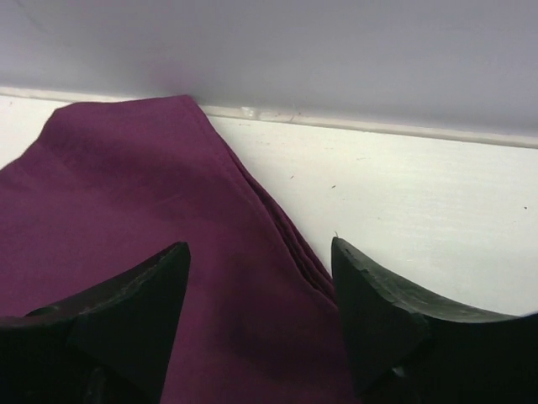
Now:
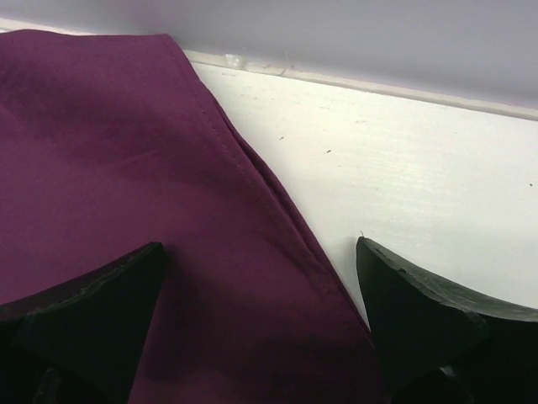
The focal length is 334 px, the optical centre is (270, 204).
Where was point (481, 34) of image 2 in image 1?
[459, 79]
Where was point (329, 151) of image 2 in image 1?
[333, 186]
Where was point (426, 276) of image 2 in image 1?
on the gripper
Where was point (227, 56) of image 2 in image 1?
[243, 109]
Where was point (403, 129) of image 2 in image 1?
[401, 163]
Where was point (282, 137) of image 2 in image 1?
[292, 176]
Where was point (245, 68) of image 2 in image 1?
[259, 118]
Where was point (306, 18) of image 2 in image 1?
[305, 76]
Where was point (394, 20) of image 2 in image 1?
[381, 72]
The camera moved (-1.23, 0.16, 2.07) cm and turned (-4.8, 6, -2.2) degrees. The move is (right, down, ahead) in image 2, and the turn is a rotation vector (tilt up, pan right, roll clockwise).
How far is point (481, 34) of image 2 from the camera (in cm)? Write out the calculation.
In image 1: (459, 79)
Lens distortion: small
Without the rotation = (459, 79) rotated by (4.8, -6, 2.2) degrees = (426, 60)
Shift in x = 426 − 481 = -55 px
Pixels from centre = 426 − 270 = 156 px
Depth = (focal length × move right − pixels from centre × move ahead) ÷ shift = (334 × (-1.23) − 156 × 2.07) ÷ (-55) = (-410.82 − 322.92) ÷ (-55) = -733.74 ÷ (-55) = 13.3 cm
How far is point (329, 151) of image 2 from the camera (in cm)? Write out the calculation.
In image 1: (333, 186)
Lens distortion: small
Without the rotation = (333, 186) rotated by (4.8, -6, 2.2) degrees = (299, 160)
Shift in x = 299 − 329 = -30 px
Pixels from centre = 299 − 270 = 29 px
Depth = (focal length × move right − pixels from centre × move ahead) ÷ shift = (334 × (-1.23) − 29 × 2.07) ÷ (-30) = (-410.82 − 60.03) ÷ (-30) = -470.85 ÷ (-30) = 15.7 cm
